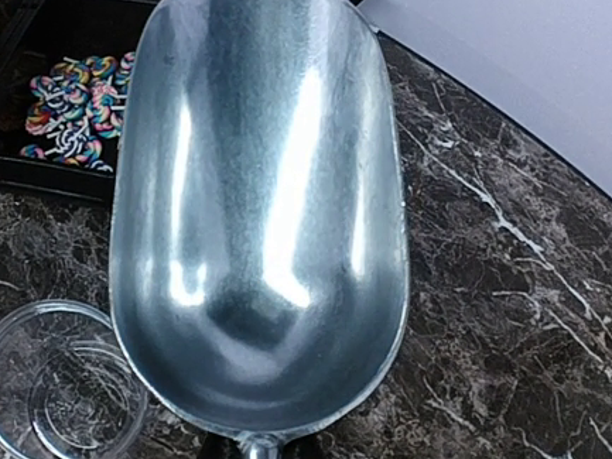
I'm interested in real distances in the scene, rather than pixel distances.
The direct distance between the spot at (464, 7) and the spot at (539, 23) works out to 8.7 cm.
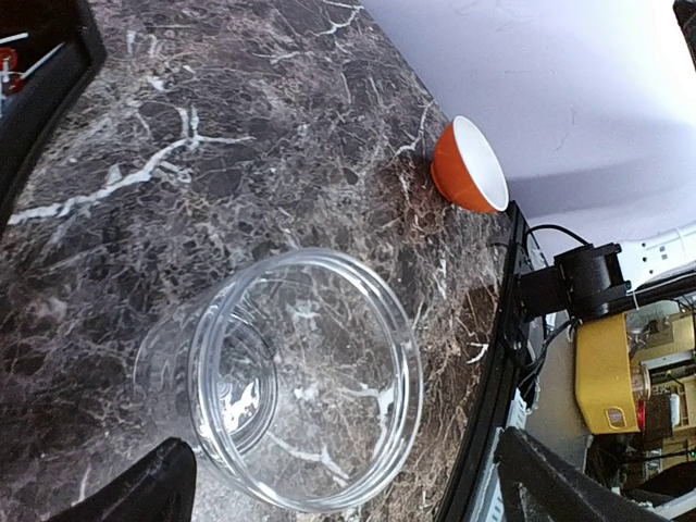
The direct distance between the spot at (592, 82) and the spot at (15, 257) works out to 66.5 cm.
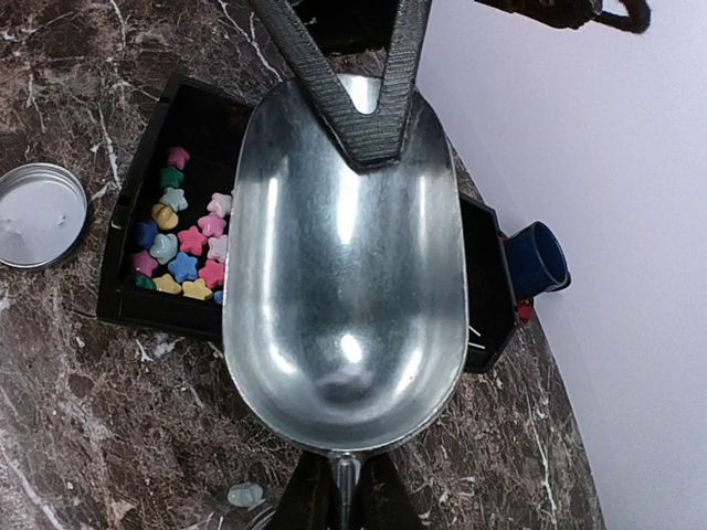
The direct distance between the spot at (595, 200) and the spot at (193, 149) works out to 52.5 cm.
